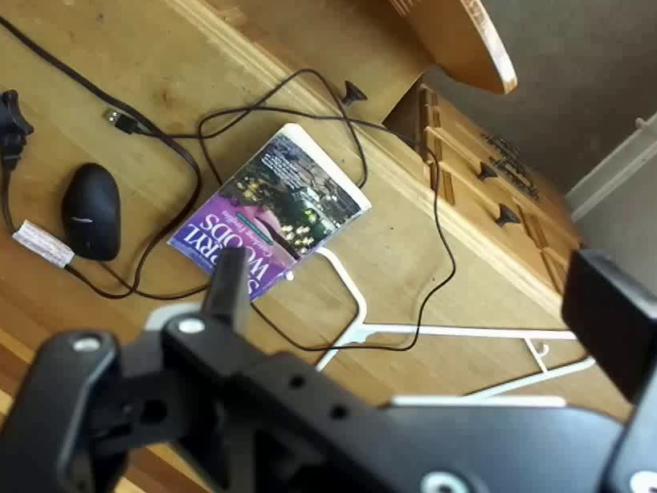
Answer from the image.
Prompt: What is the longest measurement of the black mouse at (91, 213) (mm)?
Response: 96

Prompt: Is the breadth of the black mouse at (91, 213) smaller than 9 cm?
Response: yes

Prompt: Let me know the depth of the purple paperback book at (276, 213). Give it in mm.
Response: 510

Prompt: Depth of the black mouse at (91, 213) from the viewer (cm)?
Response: 54.5

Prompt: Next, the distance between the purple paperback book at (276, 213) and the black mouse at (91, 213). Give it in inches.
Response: 6.9

